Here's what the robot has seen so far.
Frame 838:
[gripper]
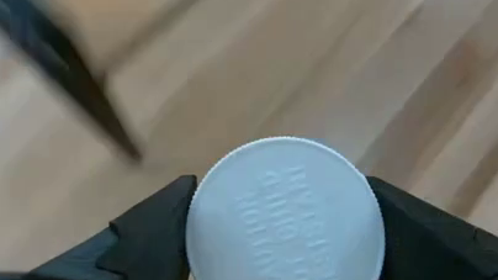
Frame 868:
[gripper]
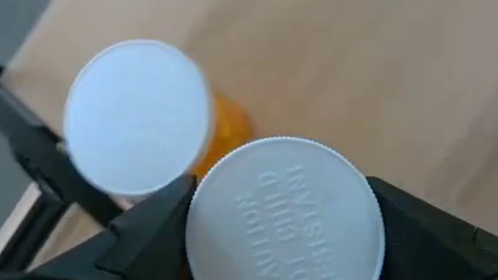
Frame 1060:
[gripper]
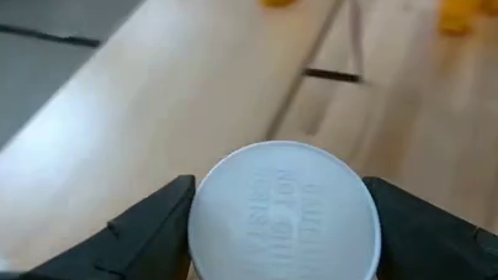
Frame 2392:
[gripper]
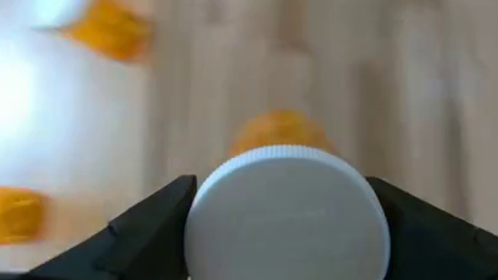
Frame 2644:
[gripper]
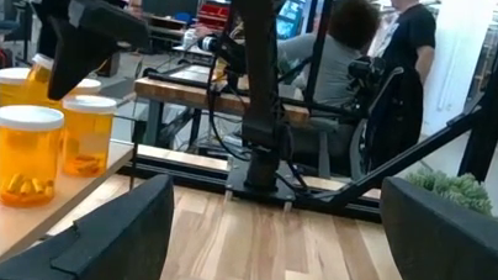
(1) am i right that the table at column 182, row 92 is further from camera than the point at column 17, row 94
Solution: Yes.
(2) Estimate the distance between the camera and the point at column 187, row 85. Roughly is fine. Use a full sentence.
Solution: In this image, the depth of the point at column 187, row 85 is roughly 172 centimeters.
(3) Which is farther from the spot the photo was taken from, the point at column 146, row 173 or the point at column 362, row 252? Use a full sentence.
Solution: Between the point at column 362, row 252 and the point at column 146, row 173, the one that lies farther from the camera is the point at column 146, row 173.
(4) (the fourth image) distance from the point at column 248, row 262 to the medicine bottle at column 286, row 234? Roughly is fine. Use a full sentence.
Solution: distance from the point at column 248, row 262 to the medicine bottle at column 286, row 234 is roughly 1 centimeter
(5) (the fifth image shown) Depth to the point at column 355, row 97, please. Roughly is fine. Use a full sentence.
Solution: Along the camera's viewing axis, the point at column 355, row 97 is 167 centimeters out.
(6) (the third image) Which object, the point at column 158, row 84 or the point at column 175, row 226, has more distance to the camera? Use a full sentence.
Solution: Of the point at column 158, row 84 and the point at column 175, row 226, the one farther from the camera is the point at column 158, row 84.
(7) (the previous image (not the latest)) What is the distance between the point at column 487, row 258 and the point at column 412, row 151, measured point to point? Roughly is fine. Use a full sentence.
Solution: The Euclidean distance from the point at column 487, row 258 to the point at column 412, row 151 measures 30 centimeters.
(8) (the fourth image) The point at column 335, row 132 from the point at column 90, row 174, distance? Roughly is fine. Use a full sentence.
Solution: The vector from the point at column 335, row 132 to the point at column 90, row 174 has a length of 26 centimeters.
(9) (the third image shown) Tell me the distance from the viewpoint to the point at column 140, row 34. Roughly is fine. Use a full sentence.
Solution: Looking through the camera, the point at column 140, row 34 is about 36 centimeters away.
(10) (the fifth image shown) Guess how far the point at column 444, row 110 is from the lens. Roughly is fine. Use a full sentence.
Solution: The range from the camera to the point at column 444, row 110 is 423 centimeters.
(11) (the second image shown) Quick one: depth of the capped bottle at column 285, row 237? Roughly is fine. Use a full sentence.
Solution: The capped bottle at column 285, row 237 appears at a camera distance of 9 centimeters.
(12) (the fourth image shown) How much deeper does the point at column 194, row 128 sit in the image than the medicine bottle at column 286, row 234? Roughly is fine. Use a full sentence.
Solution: The camera's distance to the point at column 194, row 128 is greater than its distance to the medicine bottle at column 286, row 234 by 34 centimeters.
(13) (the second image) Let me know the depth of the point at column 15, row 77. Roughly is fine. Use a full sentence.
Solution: The camera sees the point at column 15, row 77 at a depth of 20 centimeters.
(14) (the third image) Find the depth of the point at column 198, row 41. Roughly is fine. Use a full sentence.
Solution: The scene depth at the point at column 198, row 41 is 33 centimeters.
